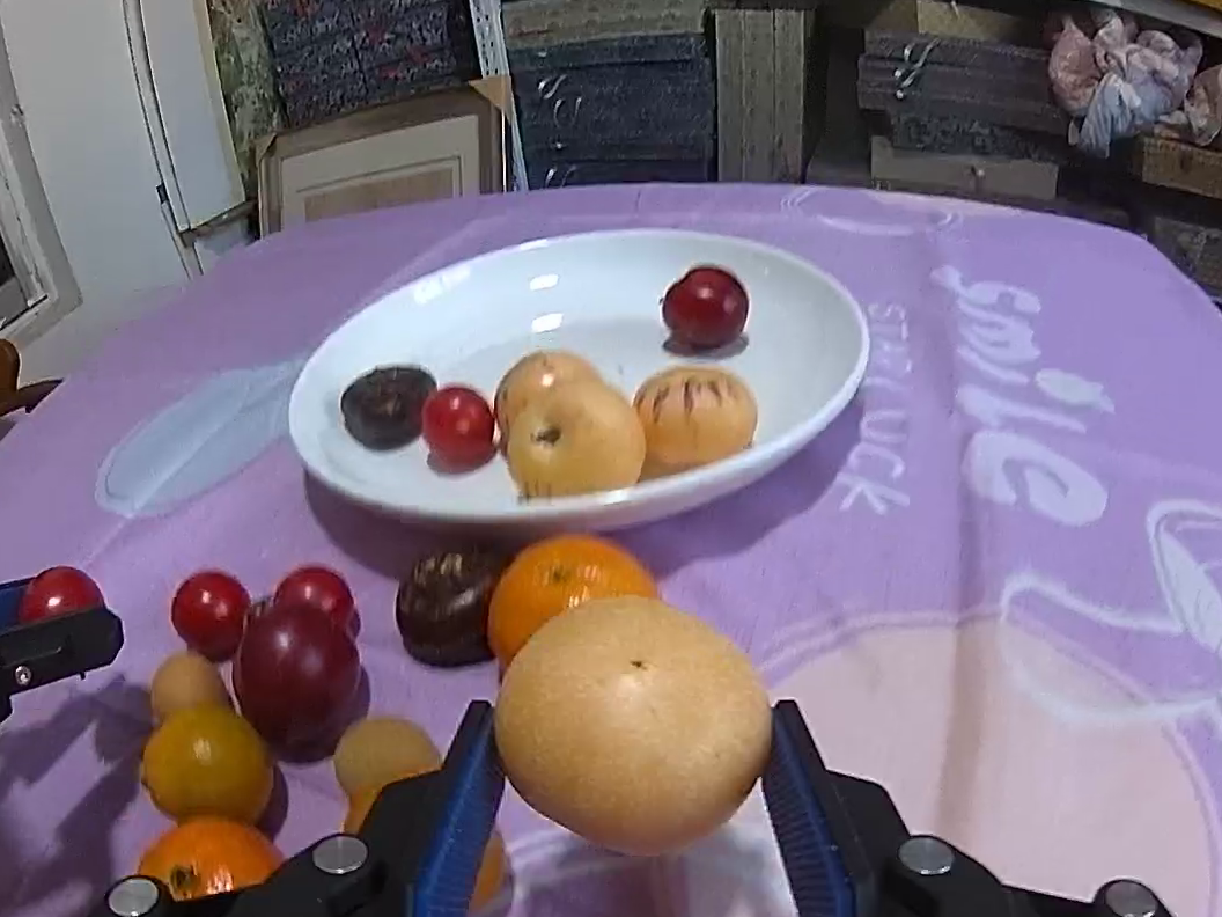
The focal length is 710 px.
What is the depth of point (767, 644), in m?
0.208
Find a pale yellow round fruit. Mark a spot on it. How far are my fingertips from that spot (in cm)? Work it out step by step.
Where the fingertips would meet: pixel (635, 740), depth ~ 12.9 cm
Pale yellow round fruit: pixel (631, 720), depth ~ 9.9 cm
Forward = object depth - fingertip depth = 9.9 - 12.9 = -3.0 cm
Right of the fingertips ~ -0.1 cm
Down from the fingertips ~ -1.1 cm
Straight-line distance = sqrt(forward**2 + right**2 + down**2) = sqrt((-3.0)**2 + (-0.1)**2 + (-1.1)**2) = 3.2 cm
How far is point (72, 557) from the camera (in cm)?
28.6
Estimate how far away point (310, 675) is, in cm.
18.0
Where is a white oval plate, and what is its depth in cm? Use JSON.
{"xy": [586, 292], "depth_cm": 38.4}
